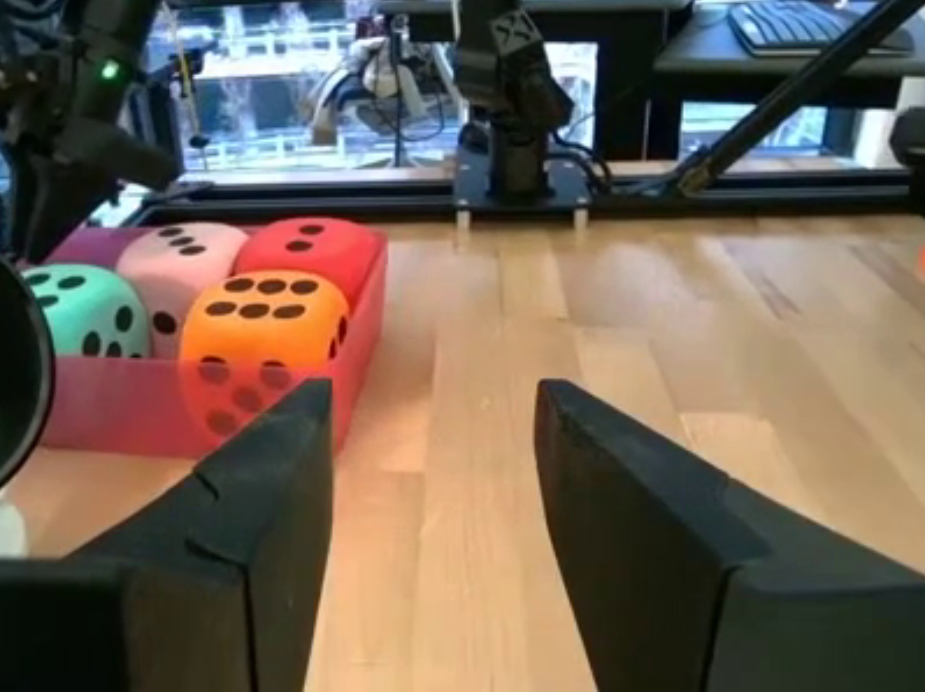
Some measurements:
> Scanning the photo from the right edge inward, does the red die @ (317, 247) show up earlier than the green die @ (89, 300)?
yes
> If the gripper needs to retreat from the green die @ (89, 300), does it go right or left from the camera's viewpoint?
right
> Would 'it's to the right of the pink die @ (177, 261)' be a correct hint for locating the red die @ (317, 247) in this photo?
yes
